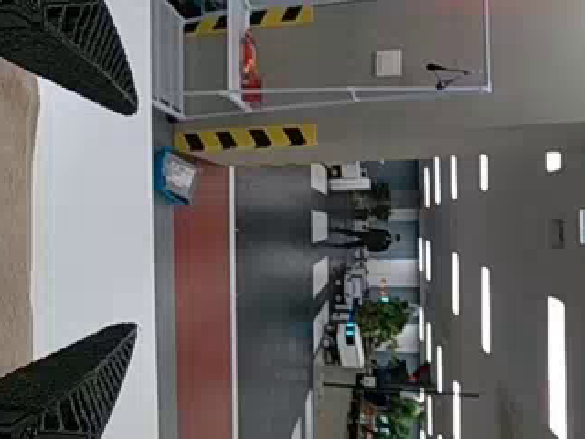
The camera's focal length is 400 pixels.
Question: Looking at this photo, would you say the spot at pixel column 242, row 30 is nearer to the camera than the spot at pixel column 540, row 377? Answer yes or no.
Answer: yes

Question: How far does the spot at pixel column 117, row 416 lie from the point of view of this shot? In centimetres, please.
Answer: 46 centimetres

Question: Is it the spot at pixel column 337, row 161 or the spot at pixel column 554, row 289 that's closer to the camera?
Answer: the spot at pixel column 337, row 161

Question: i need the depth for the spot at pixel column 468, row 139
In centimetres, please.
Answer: 206 centimetres

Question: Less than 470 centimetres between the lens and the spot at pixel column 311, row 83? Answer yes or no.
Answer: yes

